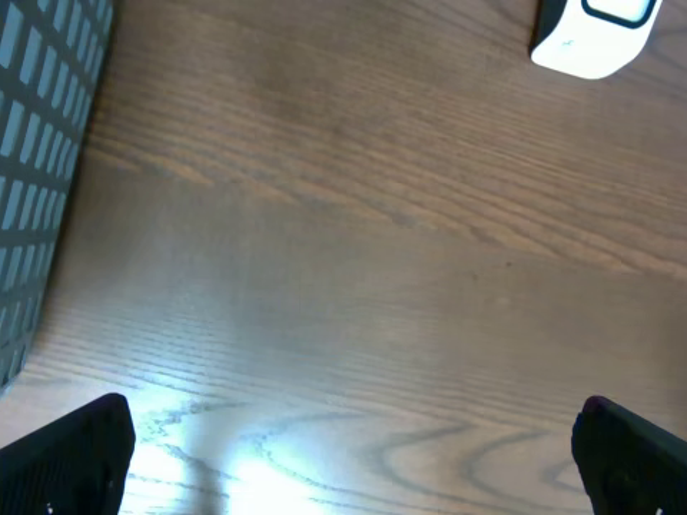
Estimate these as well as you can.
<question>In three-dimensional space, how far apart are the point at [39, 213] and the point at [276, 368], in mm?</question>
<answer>221 mm</answer>
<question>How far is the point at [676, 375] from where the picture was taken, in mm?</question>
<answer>502 mm</answer>
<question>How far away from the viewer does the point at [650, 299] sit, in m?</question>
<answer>0.493 m</answer>
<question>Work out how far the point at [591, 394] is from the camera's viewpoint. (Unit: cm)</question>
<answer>48.1 cm</answer>
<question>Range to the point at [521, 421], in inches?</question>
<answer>18.3 in</answer>
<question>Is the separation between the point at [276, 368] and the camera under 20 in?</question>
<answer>Yes</answer>
